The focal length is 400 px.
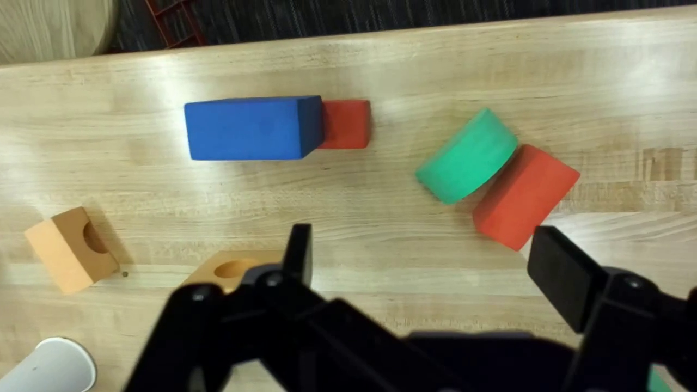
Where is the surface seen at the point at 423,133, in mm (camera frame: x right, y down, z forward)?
(64, -53, 341)

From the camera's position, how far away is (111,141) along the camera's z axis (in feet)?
1.271

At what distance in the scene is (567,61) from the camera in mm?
310

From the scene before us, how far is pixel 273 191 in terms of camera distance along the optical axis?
376mm

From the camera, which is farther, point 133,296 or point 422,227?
point 133,296

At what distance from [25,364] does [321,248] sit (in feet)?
1.138

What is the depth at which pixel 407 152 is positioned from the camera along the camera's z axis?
347 millimetres

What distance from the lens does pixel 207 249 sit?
402 millimetres

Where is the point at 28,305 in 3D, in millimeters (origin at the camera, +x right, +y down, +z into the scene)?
(-366, 125, 457)

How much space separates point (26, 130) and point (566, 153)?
1.660 feet

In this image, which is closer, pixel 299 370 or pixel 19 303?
pixel 299 370

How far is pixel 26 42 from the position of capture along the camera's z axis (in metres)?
0.715

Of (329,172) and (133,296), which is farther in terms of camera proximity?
(133,296)

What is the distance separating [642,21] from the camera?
29.5 centimetres

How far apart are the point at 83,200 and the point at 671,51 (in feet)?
1.760

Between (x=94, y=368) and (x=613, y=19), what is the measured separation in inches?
24.29

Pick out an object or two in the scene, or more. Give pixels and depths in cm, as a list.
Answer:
- blue block [245, 130]: 24.5 cm
- green half-round block [468, 155]: 29.9 cm
- longer red block [347, 124]: 31.1 cm

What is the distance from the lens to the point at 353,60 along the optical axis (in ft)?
1.095
